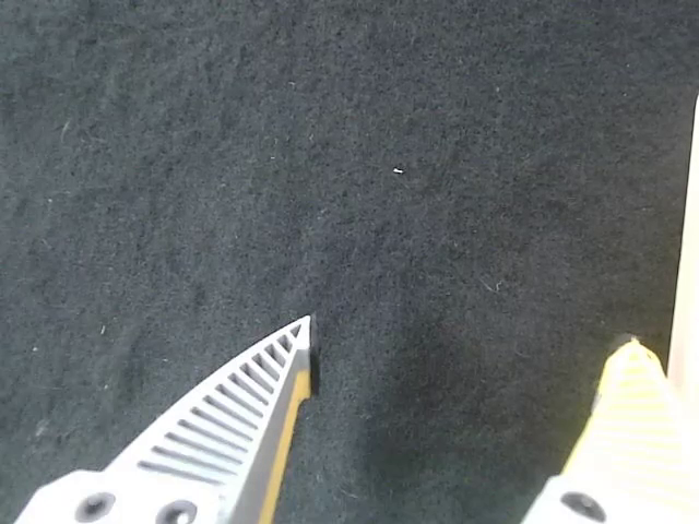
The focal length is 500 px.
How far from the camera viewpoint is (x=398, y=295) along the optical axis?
0.155 m

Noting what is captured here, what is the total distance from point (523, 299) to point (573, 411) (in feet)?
0.110

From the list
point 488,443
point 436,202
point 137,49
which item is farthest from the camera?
point 137,49

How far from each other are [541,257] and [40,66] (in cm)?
20.1

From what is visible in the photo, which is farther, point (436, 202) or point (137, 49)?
point (137, 49)

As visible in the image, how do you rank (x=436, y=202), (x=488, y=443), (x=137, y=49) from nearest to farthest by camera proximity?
(x=488, y=443)
(x=436, y=202)
(x=137, y=49)

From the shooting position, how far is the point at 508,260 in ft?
0.505

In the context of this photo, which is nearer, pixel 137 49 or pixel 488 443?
pixel 488 443

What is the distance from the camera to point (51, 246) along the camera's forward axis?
0.574 ft

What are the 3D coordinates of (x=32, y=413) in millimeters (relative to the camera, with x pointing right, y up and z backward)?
(-98, -50, -159)

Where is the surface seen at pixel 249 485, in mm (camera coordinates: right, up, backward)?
(-15, -38, -83)

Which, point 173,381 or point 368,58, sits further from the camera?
point 368,58

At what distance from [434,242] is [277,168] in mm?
59

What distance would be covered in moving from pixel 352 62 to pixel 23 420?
0.163 m

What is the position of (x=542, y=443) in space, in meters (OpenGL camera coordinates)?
(0.057, -0.052, -0.139)

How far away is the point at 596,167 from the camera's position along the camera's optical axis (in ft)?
0.521

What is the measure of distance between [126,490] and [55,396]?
10.2cm

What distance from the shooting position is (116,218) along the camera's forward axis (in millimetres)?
175

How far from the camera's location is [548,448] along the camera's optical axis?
5.45 inches

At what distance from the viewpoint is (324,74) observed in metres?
0.181

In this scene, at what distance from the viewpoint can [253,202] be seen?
0.170 m

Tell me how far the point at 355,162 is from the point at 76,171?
102 millimetres

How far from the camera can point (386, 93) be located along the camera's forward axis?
0.576 feet
